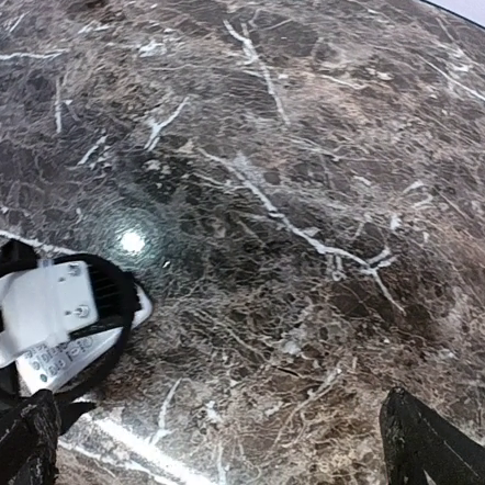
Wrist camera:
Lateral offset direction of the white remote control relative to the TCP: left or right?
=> left
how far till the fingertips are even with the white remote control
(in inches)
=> 5
